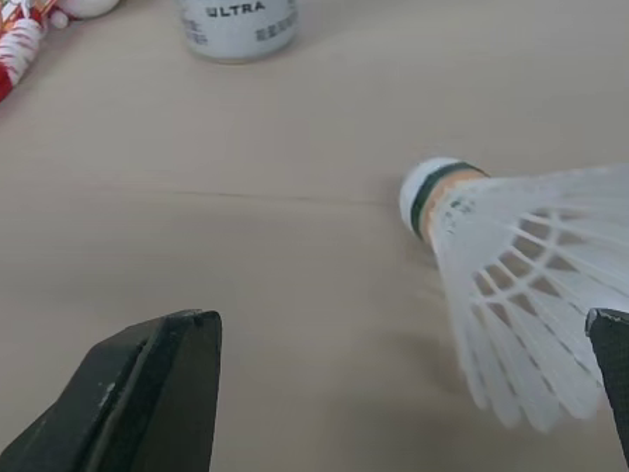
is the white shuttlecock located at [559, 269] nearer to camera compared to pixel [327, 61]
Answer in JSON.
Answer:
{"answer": true}
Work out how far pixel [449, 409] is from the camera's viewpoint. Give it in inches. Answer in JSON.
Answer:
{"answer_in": 4.7}
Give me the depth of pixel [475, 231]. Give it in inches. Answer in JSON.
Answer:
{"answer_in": 5.7}
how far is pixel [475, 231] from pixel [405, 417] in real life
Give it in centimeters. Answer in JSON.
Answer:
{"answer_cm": 5.4}
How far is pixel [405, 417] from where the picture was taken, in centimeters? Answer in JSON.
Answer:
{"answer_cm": 11.9}
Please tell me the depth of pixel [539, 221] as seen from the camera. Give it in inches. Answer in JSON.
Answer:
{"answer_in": 5.7}
